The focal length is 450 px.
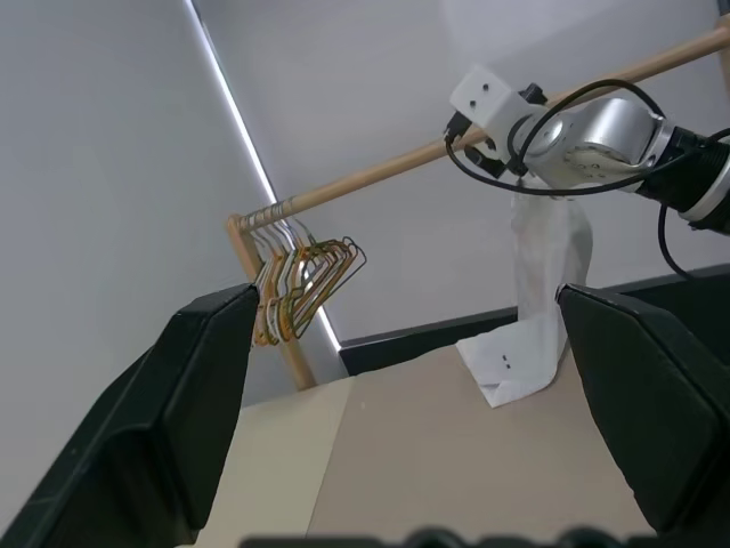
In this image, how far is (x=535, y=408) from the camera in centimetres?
48.1

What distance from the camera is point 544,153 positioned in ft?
1.242

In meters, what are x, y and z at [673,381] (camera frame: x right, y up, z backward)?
(0.046, -0.016, -0.067)

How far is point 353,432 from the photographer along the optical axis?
0.589 m

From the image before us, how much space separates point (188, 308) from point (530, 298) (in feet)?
1.970

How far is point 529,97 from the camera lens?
40.0 centimetres

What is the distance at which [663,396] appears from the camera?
2.70 inches

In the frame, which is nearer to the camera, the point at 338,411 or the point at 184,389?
the point at 184,389

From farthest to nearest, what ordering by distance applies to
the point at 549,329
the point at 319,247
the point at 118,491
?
1. the point at 319,247
2. the point at 549,329
3. the point at 118,491

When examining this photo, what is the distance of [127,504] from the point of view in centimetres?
6.0

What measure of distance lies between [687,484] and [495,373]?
53.3cm

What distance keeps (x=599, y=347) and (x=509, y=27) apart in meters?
1.043

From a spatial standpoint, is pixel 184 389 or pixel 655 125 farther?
pixel 655 125

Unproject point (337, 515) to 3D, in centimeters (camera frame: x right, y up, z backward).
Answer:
(-2.8, -23.9, -45.1)

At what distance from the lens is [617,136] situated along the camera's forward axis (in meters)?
0.331

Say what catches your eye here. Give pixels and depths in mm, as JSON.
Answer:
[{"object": "shorts", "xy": [535, 299], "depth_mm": 616}]

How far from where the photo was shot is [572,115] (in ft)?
1.185

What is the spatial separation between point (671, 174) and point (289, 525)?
0.475 meters
